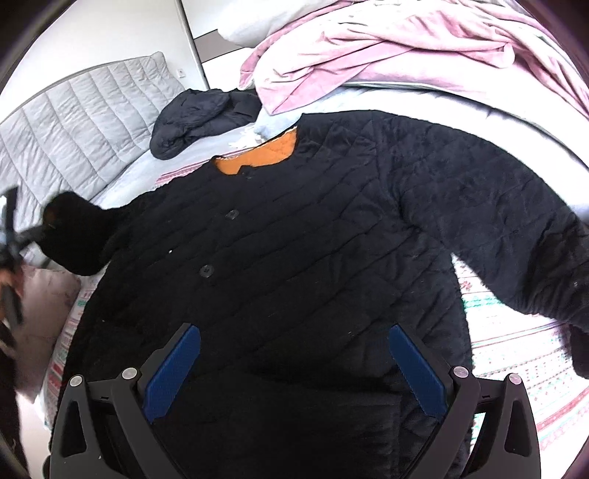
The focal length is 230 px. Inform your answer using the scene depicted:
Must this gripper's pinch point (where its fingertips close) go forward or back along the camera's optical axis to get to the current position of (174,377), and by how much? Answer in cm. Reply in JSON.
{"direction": "back", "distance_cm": 5.3}

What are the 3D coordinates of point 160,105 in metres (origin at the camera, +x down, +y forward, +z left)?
(-0.822, 0.880, 0.743)

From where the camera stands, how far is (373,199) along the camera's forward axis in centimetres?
27.6

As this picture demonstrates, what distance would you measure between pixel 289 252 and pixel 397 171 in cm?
18.1

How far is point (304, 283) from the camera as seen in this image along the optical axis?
0.22 metres

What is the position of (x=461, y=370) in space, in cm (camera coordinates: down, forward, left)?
(4.6, 6.3, -6.6)

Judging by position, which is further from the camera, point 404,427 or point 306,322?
point 306,322

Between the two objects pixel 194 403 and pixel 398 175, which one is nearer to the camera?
pixel 194 403

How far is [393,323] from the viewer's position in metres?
0.18

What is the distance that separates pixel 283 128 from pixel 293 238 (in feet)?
0.79

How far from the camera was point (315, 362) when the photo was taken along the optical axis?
168 millimetres

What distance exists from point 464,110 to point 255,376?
16.01 inches

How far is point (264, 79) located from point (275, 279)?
34.1 centimetres

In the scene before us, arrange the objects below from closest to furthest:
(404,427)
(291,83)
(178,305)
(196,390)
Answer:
1. (404,427)
2. (196,390)
3. (178,305)
4. (291,83)

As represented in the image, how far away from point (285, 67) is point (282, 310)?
1.181ft

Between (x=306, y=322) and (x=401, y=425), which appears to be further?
(x=306, y=322)

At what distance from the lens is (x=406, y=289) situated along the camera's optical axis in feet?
0.64

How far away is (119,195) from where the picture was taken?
495 mm

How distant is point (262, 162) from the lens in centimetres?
39.8

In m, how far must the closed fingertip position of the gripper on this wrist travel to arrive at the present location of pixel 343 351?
0.07

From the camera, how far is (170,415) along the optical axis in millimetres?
140

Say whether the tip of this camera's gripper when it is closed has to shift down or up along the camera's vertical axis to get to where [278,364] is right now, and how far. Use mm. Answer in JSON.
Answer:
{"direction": "down", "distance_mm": 53}

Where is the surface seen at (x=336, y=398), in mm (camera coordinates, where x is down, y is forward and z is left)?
(106, 142, -30)

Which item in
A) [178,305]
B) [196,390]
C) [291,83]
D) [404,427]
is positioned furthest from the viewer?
[291,83]

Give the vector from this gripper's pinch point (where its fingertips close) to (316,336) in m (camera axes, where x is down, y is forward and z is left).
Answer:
(0.032, 0.054, -0.016)

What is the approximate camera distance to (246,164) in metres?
0.41
